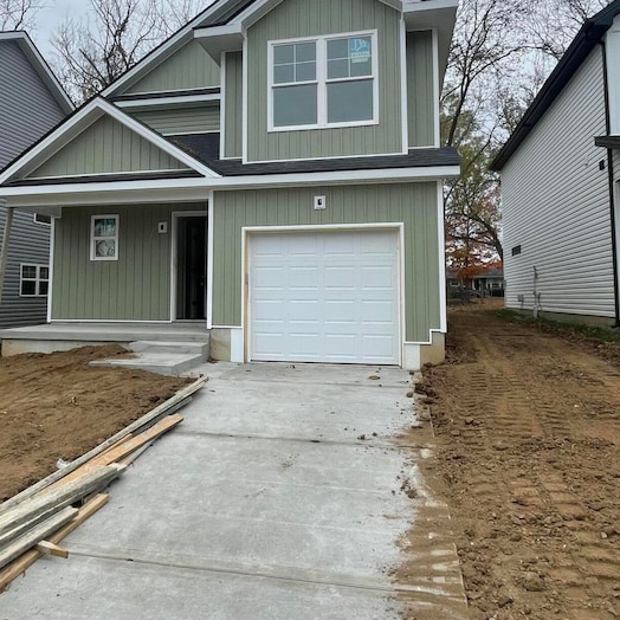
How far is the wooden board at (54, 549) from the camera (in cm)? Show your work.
Endpoints: (36, 546), (68, 553)
True size ≈ 19.3 cm
Size in the image = √((68 − 36)² + (553 − 546)²) = 33 px
Focal length ≈ 540 px
Depth = focal length × true size / size in the image = 540 × 19.3 / 33 = 315.8 cm
